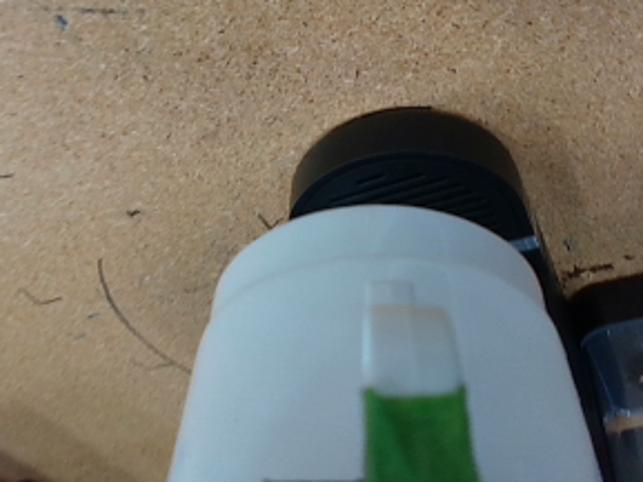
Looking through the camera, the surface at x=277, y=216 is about 37.9 cm away.
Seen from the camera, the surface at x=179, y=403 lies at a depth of 56.0 cm.
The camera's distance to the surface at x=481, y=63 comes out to 29.6 cm.
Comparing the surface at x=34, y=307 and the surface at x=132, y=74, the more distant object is the surface at x=34, y=307.
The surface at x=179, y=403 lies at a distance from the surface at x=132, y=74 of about 32.7 cm.
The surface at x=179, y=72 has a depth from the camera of 30.8 cm.
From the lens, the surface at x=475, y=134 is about 31.3 cm away.
